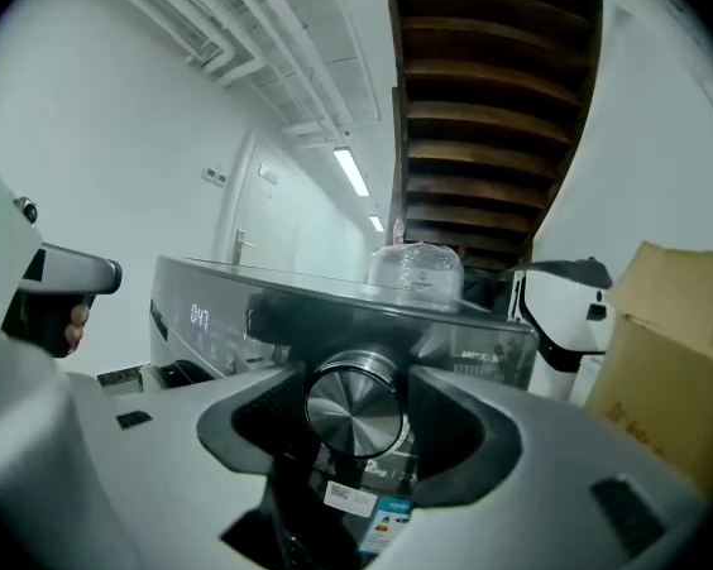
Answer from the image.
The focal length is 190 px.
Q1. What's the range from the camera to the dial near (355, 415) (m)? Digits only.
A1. 0.09

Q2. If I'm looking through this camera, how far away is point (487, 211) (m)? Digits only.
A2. 1.41

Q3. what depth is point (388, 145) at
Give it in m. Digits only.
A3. 1.98

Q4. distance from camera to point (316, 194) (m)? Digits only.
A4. 2.56

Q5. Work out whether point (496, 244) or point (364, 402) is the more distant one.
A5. point (496, 244)

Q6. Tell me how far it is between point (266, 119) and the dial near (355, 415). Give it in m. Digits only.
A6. 2.33

